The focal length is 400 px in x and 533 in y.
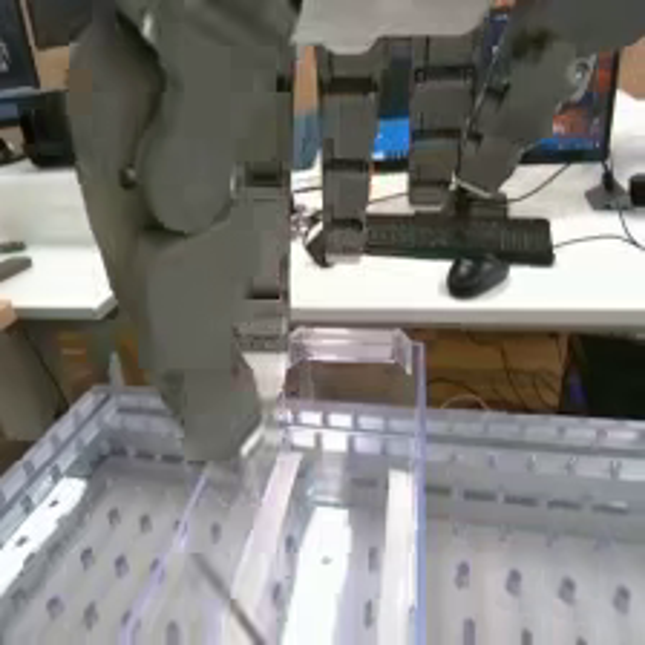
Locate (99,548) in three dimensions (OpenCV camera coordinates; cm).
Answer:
(-14.9, 11.3, 25.7)

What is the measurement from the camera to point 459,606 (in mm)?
210

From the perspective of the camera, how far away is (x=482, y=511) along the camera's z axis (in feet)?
0.837

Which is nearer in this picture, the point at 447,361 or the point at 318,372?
the point at 318,372

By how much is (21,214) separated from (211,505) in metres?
1.117

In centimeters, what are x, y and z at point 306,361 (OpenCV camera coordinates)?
(-1.5, 2.2, 28.6)

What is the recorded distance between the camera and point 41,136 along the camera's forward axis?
0.995 m

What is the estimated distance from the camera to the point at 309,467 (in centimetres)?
28.0

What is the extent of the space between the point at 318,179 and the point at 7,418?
1.437 m

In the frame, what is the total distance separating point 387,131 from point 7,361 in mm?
1561

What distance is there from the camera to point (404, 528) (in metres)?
0.230

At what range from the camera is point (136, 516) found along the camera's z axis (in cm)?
27.5

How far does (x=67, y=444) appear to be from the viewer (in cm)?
32.6

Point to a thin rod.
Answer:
[226, 594]

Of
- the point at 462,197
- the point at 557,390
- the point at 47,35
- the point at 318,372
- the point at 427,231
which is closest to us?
the point at 318,372

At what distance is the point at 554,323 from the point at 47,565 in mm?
586

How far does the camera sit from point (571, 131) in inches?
30.27

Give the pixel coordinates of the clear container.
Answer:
(349, 344)

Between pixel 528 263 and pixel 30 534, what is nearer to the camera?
pixel 30 534
